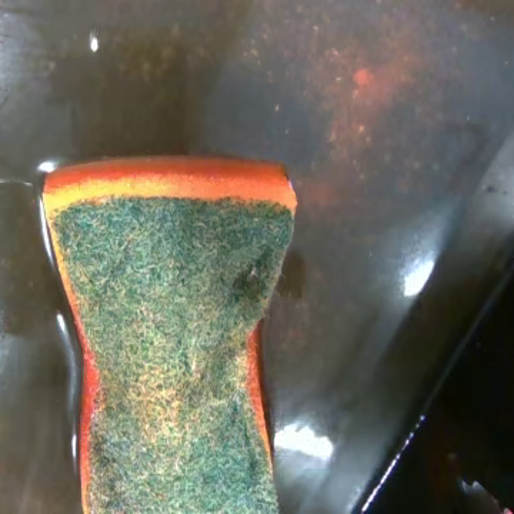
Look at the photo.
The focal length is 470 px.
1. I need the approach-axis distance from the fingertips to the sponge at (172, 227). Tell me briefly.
1.8 cm forward.
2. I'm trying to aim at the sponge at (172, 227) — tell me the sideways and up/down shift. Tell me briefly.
0.4 cm left and 3.6 cm up, roughly.
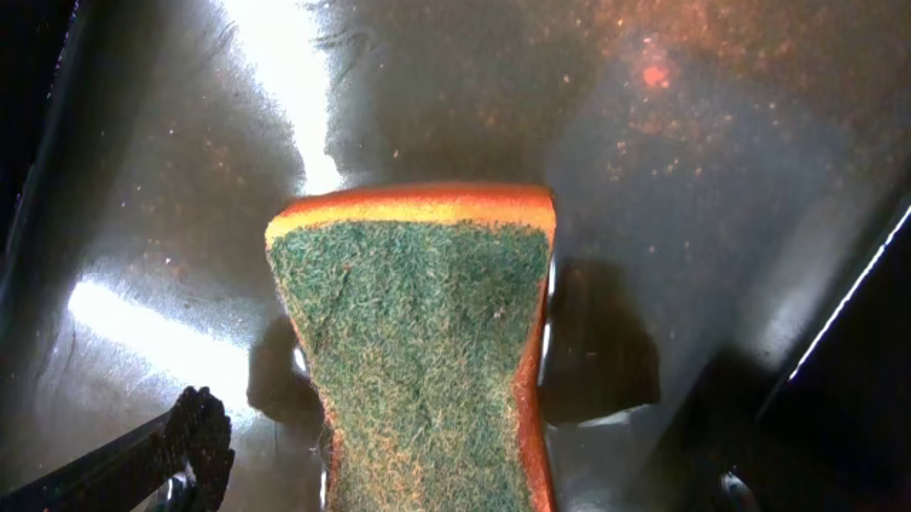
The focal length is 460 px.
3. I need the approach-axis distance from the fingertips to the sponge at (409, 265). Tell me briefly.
0.7 cm forward.
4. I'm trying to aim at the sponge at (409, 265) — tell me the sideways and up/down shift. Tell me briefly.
0.8 cm left and 3.2 cm up, roughly.
